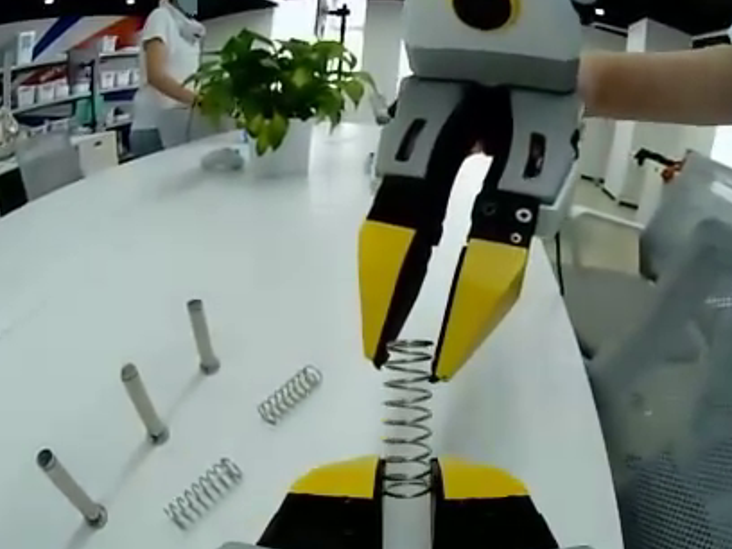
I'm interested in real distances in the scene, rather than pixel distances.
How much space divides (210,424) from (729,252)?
1.249ft

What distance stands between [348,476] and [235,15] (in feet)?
22.926

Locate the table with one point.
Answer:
[85, 287]

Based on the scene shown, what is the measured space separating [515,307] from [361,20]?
5.971m

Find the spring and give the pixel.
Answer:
(408, 415)

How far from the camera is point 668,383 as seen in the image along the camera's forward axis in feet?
0.675

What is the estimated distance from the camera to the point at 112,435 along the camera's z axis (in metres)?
0.199

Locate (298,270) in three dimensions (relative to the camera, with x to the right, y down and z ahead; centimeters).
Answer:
(-7.5, -0.5, 41.6)

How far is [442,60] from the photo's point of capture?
143 millimetres

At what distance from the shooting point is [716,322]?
0.182 metres

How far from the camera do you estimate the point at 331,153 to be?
1054 mm

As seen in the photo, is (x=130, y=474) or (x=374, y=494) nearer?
(x=374, y=494)

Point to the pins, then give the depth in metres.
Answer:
(140, 402), 0.186 metres

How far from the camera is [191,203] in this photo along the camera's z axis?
24.62 inches

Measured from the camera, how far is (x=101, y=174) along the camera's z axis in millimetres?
918

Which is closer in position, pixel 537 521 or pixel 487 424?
pixel 537 521

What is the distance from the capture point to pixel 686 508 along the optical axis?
0.431 ft

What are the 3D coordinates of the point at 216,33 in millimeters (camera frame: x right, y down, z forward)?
(-2703, -4089, 5179)

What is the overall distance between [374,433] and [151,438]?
14.9cm

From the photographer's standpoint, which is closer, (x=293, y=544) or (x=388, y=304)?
(x=293, y=544)
